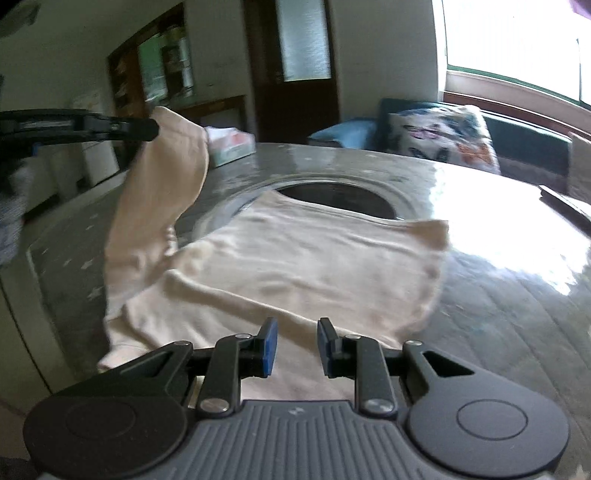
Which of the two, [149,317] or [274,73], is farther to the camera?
[274,73]

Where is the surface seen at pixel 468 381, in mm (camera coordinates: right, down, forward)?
(45, 36, 55)

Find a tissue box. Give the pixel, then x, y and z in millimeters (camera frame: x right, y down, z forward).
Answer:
(231, 145), at (-155, -230, 637)

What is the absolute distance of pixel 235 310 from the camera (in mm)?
226

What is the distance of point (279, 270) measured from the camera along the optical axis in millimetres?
284

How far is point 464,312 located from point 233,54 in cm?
282.6

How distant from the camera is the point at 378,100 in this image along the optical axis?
1820mm

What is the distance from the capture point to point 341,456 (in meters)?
0.040

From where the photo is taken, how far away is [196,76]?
254.4 cm

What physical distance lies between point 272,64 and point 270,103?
40.8 centimetres

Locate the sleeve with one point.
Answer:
[161,196]

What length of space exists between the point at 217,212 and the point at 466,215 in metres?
0.379

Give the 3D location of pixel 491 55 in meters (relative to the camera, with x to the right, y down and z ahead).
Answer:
(1.706, -1.668, 1.593)

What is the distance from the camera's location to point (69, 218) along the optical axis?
1.722 ft

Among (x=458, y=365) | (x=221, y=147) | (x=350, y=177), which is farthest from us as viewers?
(x=221, y=147)

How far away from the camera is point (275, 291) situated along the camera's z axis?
257 mm

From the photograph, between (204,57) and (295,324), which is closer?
(295,324)

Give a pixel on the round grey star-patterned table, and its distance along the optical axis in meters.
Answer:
(503,316), 0.199 meters

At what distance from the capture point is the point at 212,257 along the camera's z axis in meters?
0.312

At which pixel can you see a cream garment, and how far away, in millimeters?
(304, 259), 298 millimeters

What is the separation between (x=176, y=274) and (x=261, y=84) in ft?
8.552
